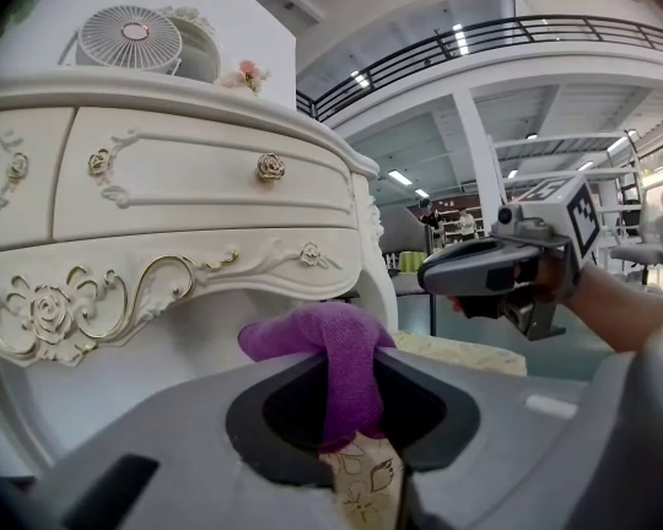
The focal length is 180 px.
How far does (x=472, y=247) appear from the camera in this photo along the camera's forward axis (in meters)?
0.157

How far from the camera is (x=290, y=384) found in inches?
2.84

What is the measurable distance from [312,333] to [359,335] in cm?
2.7

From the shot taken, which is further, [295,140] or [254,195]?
[295,140]

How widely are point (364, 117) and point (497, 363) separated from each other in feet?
10.377

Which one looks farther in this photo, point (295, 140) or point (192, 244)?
point (295, 140)

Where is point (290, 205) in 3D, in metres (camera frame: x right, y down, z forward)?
(-0.049, -0.070, 0.213)

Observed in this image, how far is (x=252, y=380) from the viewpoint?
0.071 metres

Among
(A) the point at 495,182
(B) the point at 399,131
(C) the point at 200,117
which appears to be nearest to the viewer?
(C) the point at 200,117

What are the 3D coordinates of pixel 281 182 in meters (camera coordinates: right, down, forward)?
(-0.060, -0.097, 0.205)

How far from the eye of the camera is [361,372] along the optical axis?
0.292ft

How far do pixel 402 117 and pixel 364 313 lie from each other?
2964mm

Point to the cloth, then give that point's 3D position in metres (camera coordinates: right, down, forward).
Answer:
(332, 360), at (0.000, 0.051, 0.094)

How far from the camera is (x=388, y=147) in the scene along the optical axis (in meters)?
3.204

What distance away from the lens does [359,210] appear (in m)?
0.362

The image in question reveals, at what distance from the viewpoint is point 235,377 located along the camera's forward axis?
0.237ft

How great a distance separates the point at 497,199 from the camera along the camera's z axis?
1450mm

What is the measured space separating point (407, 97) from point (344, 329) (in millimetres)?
2976
